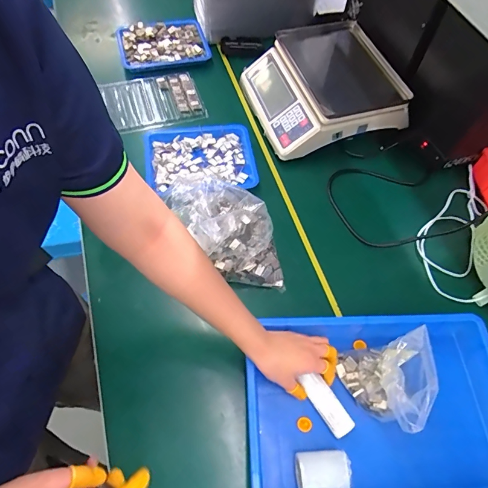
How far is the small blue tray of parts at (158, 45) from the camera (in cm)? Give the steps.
Edges: (119, 49), (205, 37)
True size ~ 22.4 cm
Size in pixels = sqrt((205 - 119)**2 + (49 - 37)**2) = 87 px
Focal length ~ 380 px
Distance from the camera = focal length * true size / size in pixels = 380 * 22.4 / 87 = 97.8 cm
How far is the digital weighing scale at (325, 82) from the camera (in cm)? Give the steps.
Edges: (250, 107), (392, 67)
True size ~ 33.3 cm
Size in pixels = sqrt((392 - 250)**2 + (107 - 67)**2) = 148 px
Distance from the camera = focal length * true size / size in pixels = 380 * 33.3 / 148 = 85.5 cm
